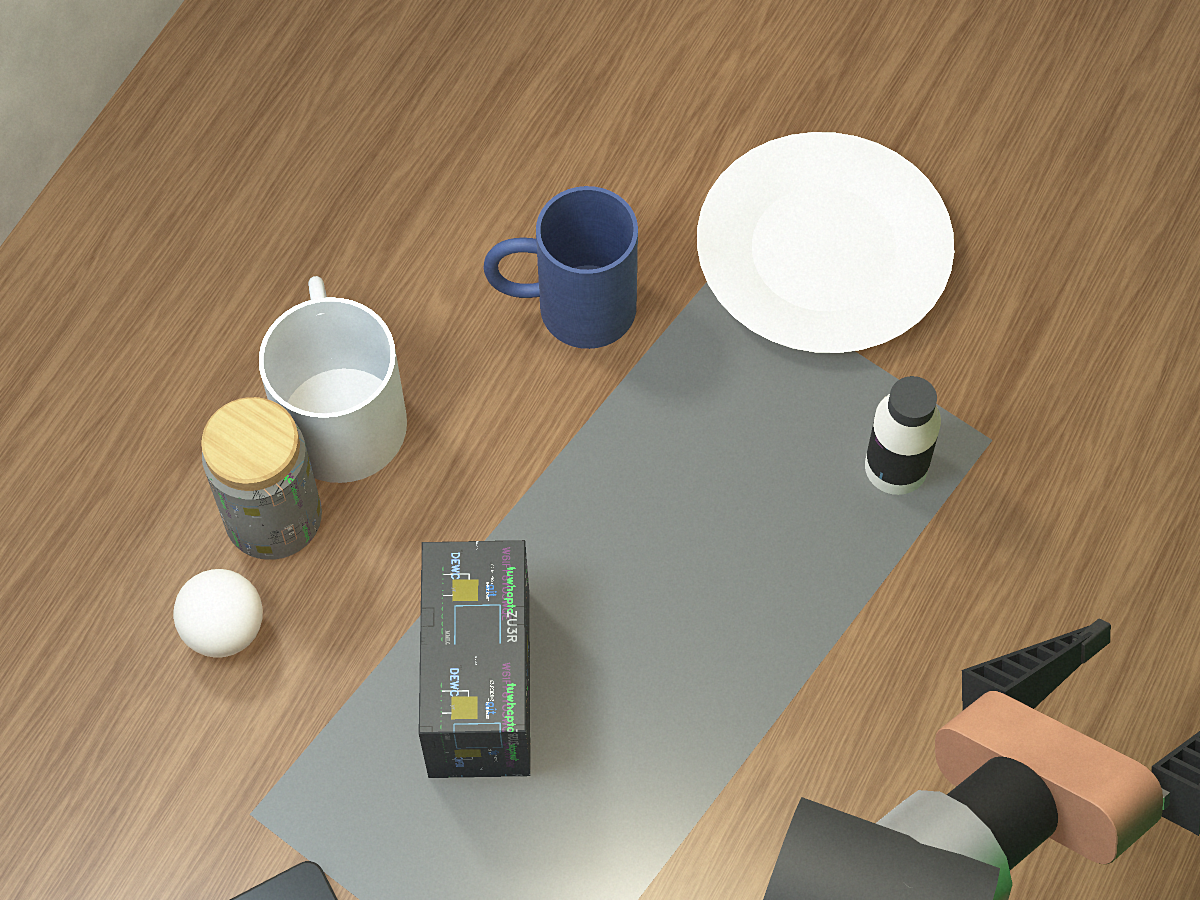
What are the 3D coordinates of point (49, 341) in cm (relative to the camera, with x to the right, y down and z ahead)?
(-38.2, -7.5, 164.8)

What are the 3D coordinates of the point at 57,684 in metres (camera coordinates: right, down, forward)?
(-0.351, 0.152, 1.537)

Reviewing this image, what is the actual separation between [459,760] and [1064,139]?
2.104 ft

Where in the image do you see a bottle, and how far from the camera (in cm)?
(903, 437), 152.4 cm

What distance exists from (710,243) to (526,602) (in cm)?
32.1

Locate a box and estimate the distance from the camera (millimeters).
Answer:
(475, 659), 1451 millimeters

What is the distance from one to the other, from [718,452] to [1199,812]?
0.454 m

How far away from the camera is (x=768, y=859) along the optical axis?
4.866 feet

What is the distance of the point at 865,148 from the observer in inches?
66.82

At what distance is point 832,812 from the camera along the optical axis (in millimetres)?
1230

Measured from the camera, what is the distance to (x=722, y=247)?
5.461 ft

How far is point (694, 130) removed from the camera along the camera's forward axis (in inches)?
67.80

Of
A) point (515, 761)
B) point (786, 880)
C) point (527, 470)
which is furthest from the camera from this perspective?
point (527, 470)

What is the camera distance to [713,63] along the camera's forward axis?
174.8 centimetres

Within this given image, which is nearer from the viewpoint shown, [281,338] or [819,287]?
[281,338]

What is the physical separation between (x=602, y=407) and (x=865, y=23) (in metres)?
0.375

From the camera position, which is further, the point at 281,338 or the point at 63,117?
the point at 63,117

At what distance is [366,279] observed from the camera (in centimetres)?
166.9

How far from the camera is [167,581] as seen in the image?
5.145ft
